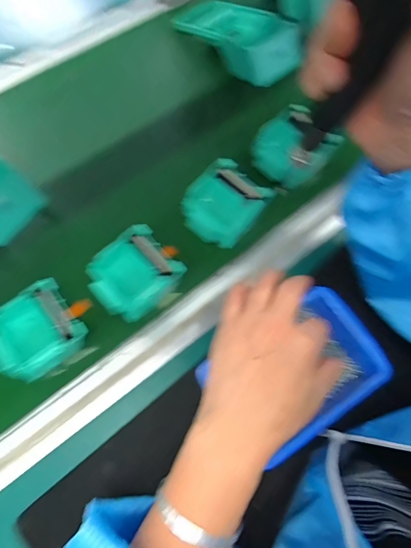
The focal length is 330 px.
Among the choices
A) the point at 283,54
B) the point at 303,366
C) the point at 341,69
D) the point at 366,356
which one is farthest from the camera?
the point at 283,54

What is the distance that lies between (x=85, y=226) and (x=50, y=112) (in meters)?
0.20

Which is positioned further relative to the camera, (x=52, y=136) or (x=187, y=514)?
(x=52, y=136)

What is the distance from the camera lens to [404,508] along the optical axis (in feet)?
0.68

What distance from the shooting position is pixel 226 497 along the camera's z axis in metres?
0.21

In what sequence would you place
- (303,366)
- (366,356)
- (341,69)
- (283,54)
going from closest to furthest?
(341,69) < (303,366) < (366,356) < (283,54)

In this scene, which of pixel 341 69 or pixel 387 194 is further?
pixel 387 194

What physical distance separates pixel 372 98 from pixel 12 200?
35.4 cm

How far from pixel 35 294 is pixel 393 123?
0.33m

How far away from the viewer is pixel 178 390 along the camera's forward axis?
0.34 metres

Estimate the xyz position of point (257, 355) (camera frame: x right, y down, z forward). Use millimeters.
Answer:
(39, 62, 248)

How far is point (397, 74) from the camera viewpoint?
0.623 ft

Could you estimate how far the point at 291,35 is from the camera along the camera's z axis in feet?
1.43

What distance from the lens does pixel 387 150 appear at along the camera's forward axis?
23.5 cm

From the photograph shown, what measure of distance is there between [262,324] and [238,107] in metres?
0.35

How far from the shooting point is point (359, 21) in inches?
7.32

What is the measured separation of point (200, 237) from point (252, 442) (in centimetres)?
23.1

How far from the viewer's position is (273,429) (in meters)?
0.23

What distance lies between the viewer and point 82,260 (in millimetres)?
645

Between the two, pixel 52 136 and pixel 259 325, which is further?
pixel 52 136

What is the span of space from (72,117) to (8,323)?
0.41 m

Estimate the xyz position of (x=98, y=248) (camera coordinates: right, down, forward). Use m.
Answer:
(-0.215, -0.051, 0.648)

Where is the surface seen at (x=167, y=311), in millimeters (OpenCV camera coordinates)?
(-42, 42, 360)
